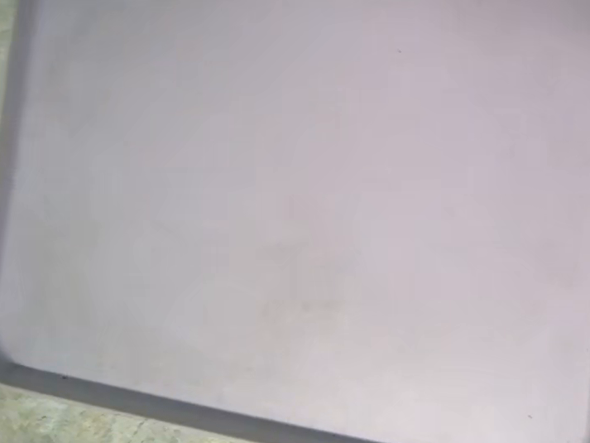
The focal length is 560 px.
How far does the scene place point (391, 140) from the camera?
310mm

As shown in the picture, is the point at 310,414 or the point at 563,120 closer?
the point at 563,120

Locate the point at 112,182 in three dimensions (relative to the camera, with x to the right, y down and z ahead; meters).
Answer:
(-0.100, -0.024, 0.405)

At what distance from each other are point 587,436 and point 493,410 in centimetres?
4.9

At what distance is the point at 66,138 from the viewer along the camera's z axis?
0.424 meters

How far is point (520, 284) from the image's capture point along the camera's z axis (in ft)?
0.892

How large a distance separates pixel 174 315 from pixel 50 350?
0.088 m

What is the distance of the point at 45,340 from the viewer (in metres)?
0.428

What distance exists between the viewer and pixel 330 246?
1.077 ft

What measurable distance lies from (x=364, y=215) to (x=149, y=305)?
0.143 m

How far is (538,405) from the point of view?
0.878ft

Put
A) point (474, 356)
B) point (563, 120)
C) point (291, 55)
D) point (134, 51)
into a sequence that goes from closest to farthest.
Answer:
point (563, 120), point (474, 356), point (291, 55), point (134, 51)

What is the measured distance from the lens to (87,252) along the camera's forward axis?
1.356ft

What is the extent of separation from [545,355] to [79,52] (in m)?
0.336

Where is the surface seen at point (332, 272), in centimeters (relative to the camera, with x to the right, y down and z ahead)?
(2.3, 2.6, 32.8)

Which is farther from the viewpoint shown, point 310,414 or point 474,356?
point 310,414

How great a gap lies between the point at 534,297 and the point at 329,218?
12.1cm

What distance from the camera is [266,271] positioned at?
349 mm

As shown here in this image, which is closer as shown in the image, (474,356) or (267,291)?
(474,356)

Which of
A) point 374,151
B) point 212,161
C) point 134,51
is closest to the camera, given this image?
point 374,151

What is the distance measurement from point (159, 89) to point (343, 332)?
0.589ft

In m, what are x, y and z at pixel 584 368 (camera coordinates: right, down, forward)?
(0.140, 0.071, 0.255)

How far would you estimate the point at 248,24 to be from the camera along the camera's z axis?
35.6 centimetres
